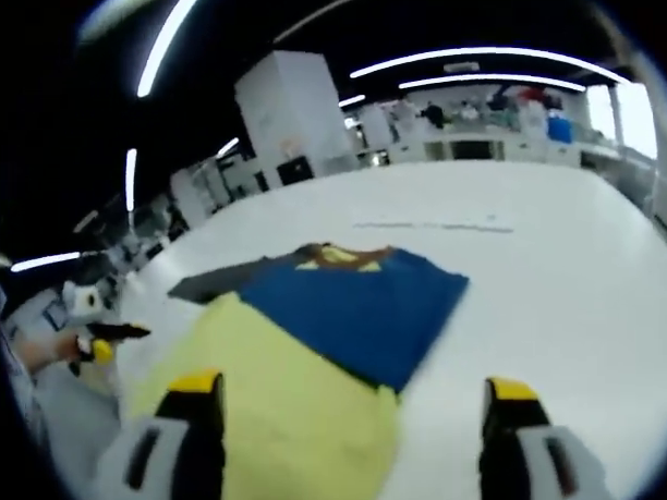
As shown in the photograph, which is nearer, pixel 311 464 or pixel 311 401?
pixel 311 464

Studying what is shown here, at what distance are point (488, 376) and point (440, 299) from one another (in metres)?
0.096

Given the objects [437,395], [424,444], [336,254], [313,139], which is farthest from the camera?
[313,139]

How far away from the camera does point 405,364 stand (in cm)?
15.5

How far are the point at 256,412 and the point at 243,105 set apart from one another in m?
3.667

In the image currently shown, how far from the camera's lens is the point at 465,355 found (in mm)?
148

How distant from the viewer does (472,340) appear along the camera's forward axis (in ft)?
0.519

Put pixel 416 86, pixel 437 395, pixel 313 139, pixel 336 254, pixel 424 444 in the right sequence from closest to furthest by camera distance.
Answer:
pixel 424 444 → pixel 437 395 → pixel 336 254 → pixel 313 139 → pixel 416 86

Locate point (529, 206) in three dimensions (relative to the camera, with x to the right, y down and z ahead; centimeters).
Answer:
(37.2, -9.6, 31.6)

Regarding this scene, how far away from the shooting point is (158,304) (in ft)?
1.569

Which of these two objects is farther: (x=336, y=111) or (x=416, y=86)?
(x=416, y=86)

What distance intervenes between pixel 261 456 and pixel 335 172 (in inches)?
117.63

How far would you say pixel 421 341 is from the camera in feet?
0.566

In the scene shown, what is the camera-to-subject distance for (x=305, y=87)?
8.008ft

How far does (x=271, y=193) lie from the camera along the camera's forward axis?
50.91 inches

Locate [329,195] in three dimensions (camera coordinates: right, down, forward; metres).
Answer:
(-0.014, -0.182, 0.750)

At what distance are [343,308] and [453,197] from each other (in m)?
0.367

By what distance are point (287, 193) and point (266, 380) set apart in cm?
100.6

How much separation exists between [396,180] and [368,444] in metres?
0.706

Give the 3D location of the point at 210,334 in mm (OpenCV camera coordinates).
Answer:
(-173, 114, 270)

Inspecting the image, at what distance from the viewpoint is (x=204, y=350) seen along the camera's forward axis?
24.8cm

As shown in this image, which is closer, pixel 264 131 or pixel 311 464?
pixel 311 464

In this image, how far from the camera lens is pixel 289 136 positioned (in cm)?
261.7
